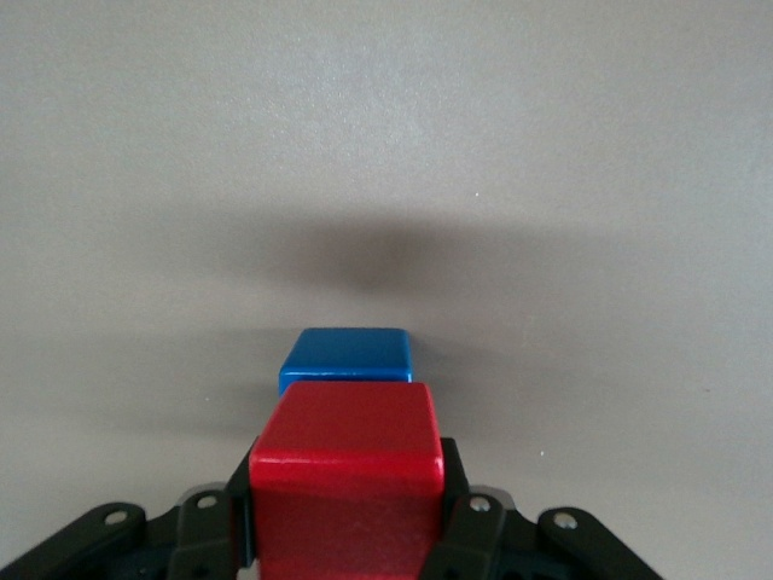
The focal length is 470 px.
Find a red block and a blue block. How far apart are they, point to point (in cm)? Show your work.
Red block: at (347, 473), depth ≈ 12.4 cm
Blue block: at (347, 359), depth ≈ 18.3 cm
Gap across the image ≈ 2.3 cm
Depth gap = 18.3 - 12.4 = 5.9 cm
Total distance = √(gap across the image² + depth gap²) = √(2.3² + 5.9²) = 6.3 cm
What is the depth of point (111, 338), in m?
0.22
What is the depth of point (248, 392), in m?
0.22
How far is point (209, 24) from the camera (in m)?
0.19
